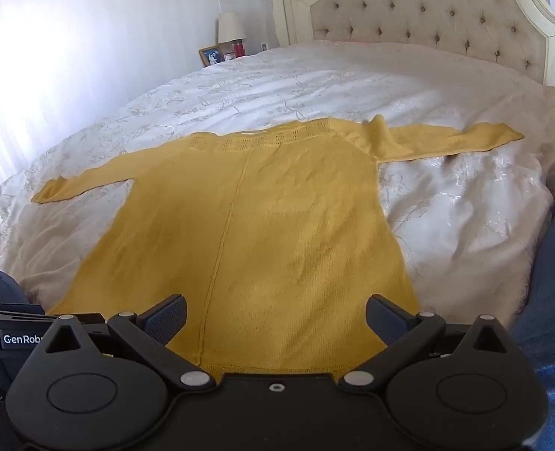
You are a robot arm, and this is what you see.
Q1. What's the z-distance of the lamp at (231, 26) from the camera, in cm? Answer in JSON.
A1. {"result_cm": 153.9}

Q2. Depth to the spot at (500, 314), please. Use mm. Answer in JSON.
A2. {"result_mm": 180}

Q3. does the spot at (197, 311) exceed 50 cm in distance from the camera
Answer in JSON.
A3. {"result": false}

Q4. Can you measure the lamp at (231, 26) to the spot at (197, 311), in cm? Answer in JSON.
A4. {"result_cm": 195.7}

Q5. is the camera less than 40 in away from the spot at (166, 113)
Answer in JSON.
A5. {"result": true}

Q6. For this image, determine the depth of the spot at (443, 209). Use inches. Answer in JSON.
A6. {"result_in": 11.9}

